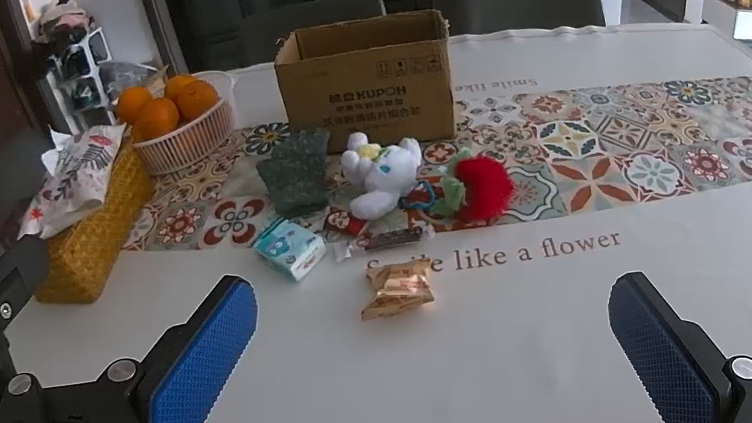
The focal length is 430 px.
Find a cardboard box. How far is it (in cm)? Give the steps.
Pixel: (376, 75)
Edge pixels: (280, 92), (450, 73)
Apparent span = √((450 − 280)² + (92 − 73)²) = 171 px
Real span ≈ 22.5 cm
Distance = focal length × real span / apparent span = 430 × 22.5 / 171 = 56.6 cm
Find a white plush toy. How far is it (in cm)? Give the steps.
Pixel: (383, 172)
Edge pixels: (344, 174), (416, 182)
Apparent span = √((416 − 344)² + (182 − 174)²) = 72 px
Real span ≈ 8.6 cm
Distance = focal length × real span / apparent span = 430 × 8.6 / 72 = 51.4 cm
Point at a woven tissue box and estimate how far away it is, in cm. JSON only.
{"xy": [83, 253], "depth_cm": 39.6}
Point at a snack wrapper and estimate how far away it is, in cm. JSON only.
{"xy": [399, 285], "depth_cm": 37.7}
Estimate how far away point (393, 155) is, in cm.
50.4
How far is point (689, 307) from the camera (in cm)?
34.2
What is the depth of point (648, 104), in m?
0.640
